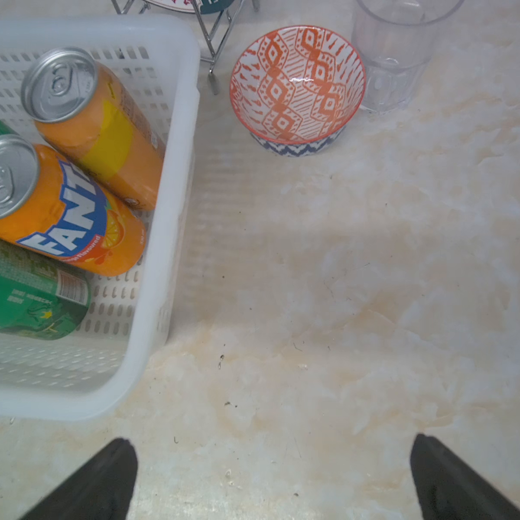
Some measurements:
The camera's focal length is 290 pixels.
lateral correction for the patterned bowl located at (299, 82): Right: 2.1 centimeters
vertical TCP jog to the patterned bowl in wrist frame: Up: 11.7 centimeters
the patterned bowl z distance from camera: 29.1 centimeters
